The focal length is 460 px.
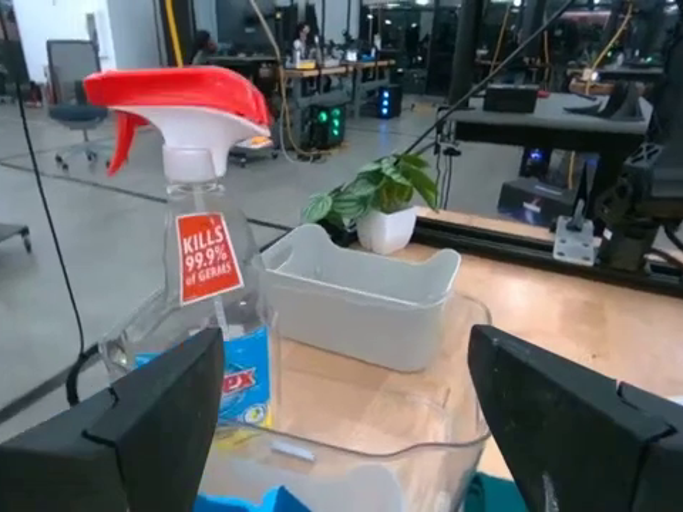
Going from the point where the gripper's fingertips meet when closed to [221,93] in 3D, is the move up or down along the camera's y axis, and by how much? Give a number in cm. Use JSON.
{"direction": "up", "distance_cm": 10.1}

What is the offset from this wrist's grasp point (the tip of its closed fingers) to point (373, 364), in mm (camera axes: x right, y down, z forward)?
(30, 88, 352)

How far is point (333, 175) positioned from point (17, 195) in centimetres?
256.1

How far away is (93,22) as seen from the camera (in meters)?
4.813

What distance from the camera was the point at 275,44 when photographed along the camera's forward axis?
425.2 centimetres

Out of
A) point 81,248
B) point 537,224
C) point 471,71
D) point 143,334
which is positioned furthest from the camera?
point 537,224

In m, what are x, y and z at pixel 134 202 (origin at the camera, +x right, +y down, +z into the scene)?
(-1.556, -0.401, 3.335)

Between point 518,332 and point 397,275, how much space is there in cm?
14.7

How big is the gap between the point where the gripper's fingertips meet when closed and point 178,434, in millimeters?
46

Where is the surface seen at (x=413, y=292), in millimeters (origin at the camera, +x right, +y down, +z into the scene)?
(84, 43, 557)

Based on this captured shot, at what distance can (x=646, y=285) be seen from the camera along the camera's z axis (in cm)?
62.9

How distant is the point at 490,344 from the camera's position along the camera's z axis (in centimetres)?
9.9

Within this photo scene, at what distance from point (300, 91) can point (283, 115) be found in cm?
32.6

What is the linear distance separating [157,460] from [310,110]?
16.042 ft

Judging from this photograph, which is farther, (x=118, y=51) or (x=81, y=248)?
(x=118, y=51)

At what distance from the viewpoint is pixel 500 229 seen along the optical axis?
0.788m

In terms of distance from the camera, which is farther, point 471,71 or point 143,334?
point 471,71

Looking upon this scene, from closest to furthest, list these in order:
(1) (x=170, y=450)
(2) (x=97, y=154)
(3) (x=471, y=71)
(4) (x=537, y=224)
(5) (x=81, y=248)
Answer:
(1) (x=170, y=450)
(3) (x=471, y=71)
(5) (x=81, y=248)
(4) (x=537, y=224)
(2) (x=97, y=154)

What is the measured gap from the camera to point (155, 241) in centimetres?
274.4

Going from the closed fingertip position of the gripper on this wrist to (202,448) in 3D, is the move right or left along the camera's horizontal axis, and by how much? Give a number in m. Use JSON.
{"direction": "left", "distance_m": 0.027}

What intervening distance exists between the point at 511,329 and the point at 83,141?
17.232 ft

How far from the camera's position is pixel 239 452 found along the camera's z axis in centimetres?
27.8

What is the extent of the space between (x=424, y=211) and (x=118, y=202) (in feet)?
10.143

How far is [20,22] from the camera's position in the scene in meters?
4.545

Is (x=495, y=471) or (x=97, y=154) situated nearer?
(x=495, y=471)

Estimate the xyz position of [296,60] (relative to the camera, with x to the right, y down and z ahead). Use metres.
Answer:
(-0.451, -1.934, 4.544)

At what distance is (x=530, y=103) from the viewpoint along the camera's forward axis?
106.9cm
